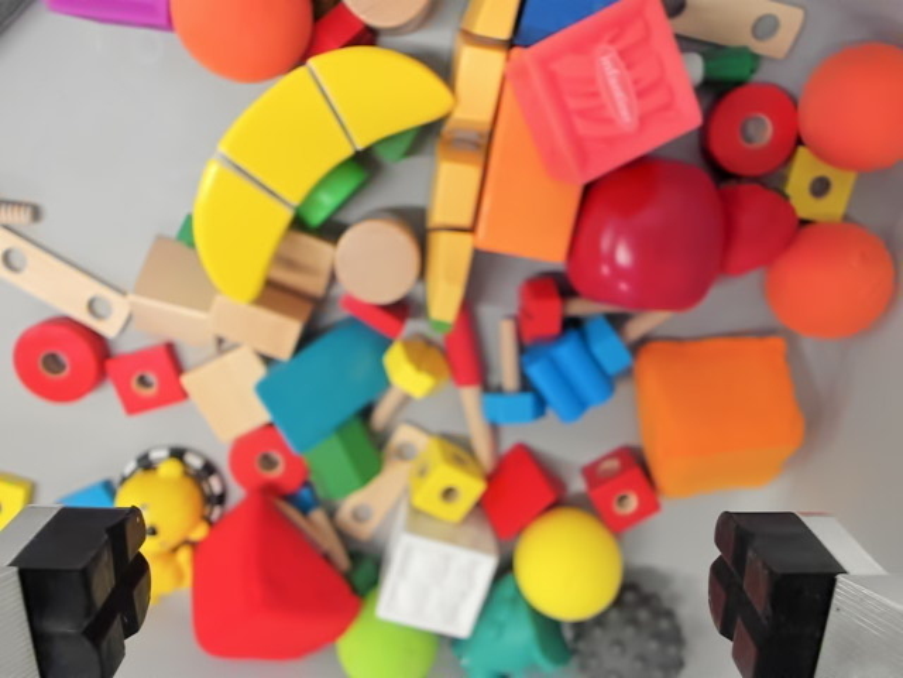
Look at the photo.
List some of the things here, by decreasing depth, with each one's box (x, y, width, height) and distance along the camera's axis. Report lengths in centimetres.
lime green ball: [336, 589, 103, 89]; 41.2 cm
yellow bear toy: [116, 459, 93, 146]; 40.6 cm
white textured cube: [377, 503, 122, 135]; 40.1 cm
yellow ball: [514, 507, 108, 115]; 39.8 cm
teal wooden block: [303, 417, 78, 83]; 39.6 cm
orange foam cube: [635, 336, 169, 161]; 38.5 cm
red pyramid block: [193, 493, 167, 167]; 37.8 cm
teal wooden block: [257, 319, 134, 134]; 37.6 cm
teal wooden block: [176, 213, 19, 36]; 36.3 cm
red toy apple: [720, 184, 79, 91]; 35.7 cm
orange ball: [766, 223, 129, 116]; 35.5 cm
teal wooden block: [371, 127, 49, 35]; 35.0 cm
orange ball: [799, 42, 104, 130]; 34.4 cm
orange foam cube: [474, 81, 109, 182]; 34.1 cm
red toy apple: [567, 158, 158, 153]; 32.8 cm
orange ball: [171, 0, 142, 82]; 30.4 cm
pink plastic block: [507, 0, 196, 184]; 27.5 cm

